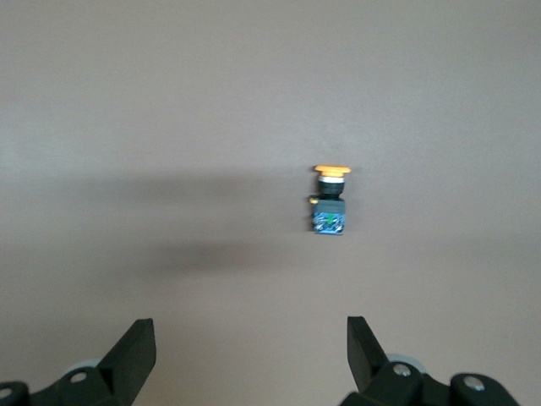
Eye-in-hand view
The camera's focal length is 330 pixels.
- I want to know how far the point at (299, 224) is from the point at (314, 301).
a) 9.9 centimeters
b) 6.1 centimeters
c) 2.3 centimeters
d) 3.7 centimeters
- a) 9.9 centimeters
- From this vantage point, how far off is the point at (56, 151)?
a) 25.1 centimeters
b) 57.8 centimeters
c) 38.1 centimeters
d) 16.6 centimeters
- c) 38.1 centimeters
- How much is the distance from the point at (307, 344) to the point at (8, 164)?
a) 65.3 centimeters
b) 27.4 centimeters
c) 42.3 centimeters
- c) 42.3 centimeters
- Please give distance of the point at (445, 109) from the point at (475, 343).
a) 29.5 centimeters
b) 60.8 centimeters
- a) 29.5 centimeters
